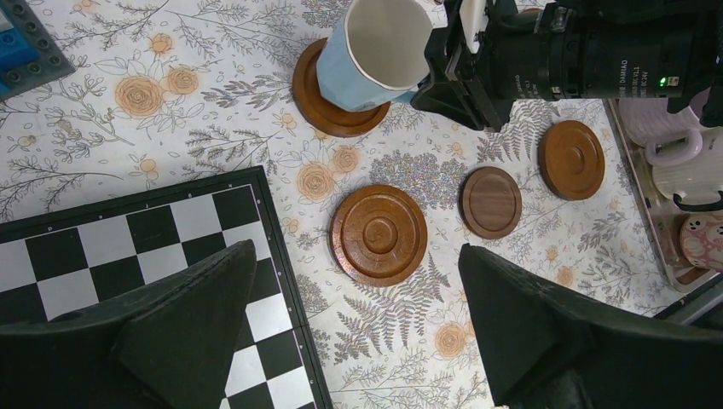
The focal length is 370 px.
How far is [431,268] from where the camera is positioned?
1.382ft

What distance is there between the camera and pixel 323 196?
38.7 cm

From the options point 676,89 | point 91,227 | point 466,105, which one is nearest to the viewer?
point 676,89

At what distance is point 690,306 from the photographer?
22.30 inches

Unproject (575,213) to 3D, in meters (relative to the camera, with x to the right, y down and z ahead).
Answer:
(0.289, 0.007, 0.497)

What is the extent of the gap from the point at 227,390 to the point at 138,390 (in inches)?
11.53

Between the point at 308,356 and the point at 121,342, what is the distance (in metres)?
0.306

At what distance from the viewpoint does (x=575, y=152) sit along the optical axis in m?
0.496

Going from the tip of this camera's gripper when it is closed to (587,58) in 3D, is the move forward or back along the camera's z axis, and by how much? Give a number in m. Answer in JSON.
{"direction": "forward", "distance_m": 0.062}

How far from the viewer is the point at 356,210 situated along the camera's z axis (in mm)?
388

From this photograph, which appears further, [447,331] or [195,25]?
[447,331]

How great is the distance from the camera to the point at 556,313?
81 mm

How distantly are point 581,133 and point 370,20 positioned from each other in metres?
0.352

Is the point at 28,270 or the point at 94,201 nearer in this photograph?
the point at 28,270

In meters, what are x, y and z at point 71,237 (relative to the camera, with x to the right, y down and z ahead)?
(-0.239, 0.024, 0.296)

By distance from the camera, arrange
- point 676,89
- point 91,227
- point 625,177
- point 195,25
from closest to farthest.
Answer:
point 676,89 < point 91,227 < point 195,25 < point 625,177

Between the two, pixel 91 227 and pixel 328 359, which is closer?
pixel 91 227

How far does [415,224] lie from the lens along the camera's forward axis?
40.8cm

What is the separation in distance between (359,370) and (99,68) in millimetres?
384

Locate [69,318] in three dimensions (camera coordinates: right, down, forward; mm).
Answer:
(-60, 22, 74)

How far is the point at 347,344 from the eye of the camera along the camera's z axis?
383 mm

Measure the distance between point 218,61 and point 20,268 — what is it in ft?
0.798

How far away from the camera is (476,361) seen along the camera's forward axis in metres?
0.431

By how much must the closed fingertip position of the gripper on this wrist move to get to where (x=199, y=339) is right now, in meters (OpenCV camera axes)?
(-0.042, 0.016, -0.052)

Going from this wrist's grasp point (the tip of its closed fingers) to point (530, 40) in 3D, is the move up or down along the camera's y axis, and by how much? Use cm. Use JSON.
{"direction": "up", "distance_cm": 12.4}

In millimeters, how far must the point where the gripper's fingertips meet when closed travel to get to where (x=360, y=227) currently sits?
240

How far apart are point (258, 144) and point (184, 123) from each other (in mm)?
71
